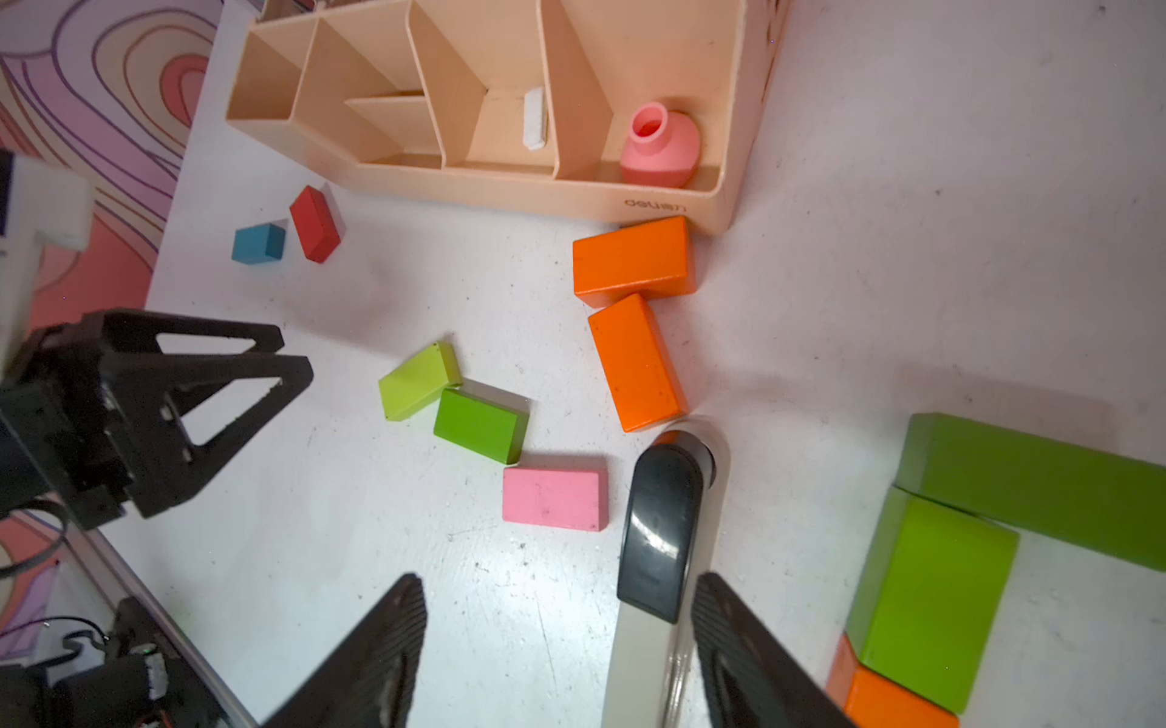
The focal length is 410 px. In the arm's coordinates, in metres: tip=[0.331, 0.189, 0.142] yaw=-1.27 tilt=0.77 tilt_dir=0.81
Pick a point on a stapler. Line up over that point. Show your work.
Stapler: at (663, 528)
Going straight down, the gripper lands at: (647, 535)
Gap right in the image ≈ 0.006 m
Gap up in the image ≈ 0.003 m
Image right, in the arm's axes = (cos(yaw), sin(yaw)) = (cos(-1.27), sin(-1.27)) = (0.296, -0.955)
Image up, in the arm's axes = (-sin(yaw), cos(yaw)) = (0.955, 0.296)
Move = gap right × image right + gap up × image up = 0.006 × (0.296, -0.955) + 0.003 × (0.955, 0.296) = (0.005, -0.005) m
Target = tip + move = (0.331, 0.189) + (0.005, -0.005) = (0.336, 0.184) m
Distance to move = √(0.005² + (-0.005)²) = 0.007 m
Lined up before the move (within 0.02 m)? 0.007 < 0.02, so yes
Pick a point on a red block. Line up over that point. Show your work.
Red block: at (314, 223)
Going straight down, the gripper lands at: (647, 535)
Gap right in the image ≈ -0.294 m
Gap up in the image ≈ 0.207 m
Image right, in the arm's axes = (cos(yaw), sin(yaw)) = (cos(-1.27), sin(-1.27)) = (0.296, -0.955)
Image up, in the arm's axes = (-sin(yaw), cos(yaw)) = (0.955, 0.296)
Move = gap right × image right + gap up × image up = -0.294 × (0.296, -0.955) + 0.207 × (0.955, 0.296) = (0.111, 0.342) m
Target = tip + move = (0.331, 0.189) + (0.111, 0.342) = (0.442, 0.531) m
Distance to move = √(0.111² + 0.342²) = 0.360 m
Lined up before the move (within 0.02 m)? 0.360 ≥ 0.02, so no
